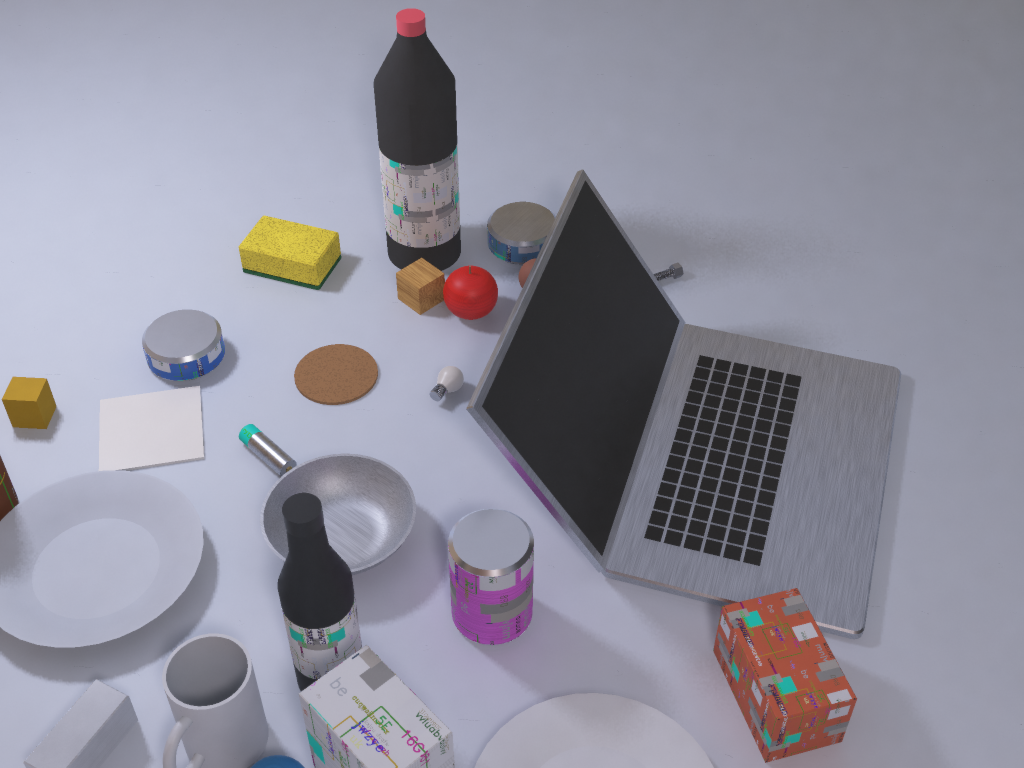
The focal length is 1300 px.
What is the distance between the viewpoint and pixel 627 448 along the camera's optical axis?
129.6 centimetres

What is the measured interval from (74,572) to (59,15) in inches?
42.06

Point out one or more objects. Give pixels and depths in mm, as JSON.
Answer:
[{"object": "bulb", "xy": [447, 382], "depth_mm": 1375}, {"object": "coaster", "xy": [336, 374], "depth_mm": 1409}]

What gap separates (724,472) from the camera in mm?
1299

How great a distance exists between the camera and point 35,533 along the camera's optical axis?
49.09 inches

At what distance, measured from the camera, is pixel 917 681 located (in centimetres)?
114.5

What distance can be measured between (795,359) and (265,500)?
1.924 feet

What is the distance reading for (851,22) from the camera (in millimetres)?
1944

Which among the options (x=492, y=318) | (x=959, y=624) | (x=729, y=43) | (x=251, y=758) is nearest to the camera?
(x=251, y=758)

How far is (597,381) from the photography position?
1.280 meters

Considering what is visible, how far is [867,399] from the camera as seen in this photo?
4.502 feet

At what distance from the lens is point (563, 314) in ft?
4.132

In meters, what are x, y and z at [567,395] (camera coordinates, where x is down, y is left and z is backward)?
(0.011, -0.052, -1.232)

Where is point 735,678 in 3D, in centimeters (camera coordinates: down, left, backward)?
(25.3, -19.2, -112.0)

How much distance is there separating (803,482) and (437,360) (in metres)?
0.415

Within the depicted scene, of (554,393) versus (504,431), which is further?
(554,393)

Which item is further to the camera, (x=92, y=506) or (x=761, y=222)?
(x=761, y=222)

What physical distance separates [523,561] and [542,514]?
177mm
